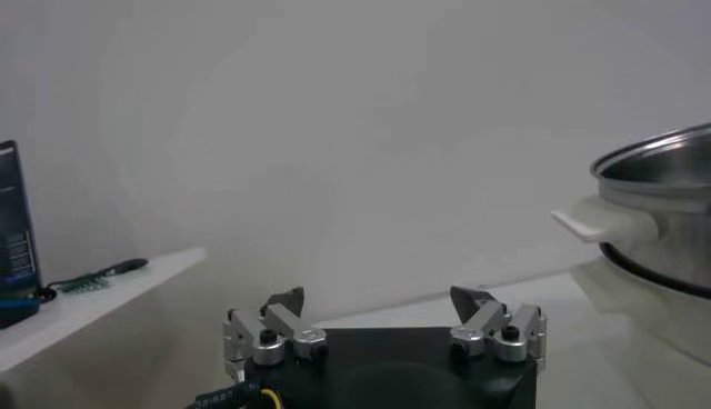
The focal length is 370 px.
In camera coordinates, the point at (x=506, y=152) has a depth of 59.9 cm.
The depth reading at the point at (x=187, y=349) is 78.2 cm.
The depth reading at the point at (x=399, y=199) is 64.4 cm.
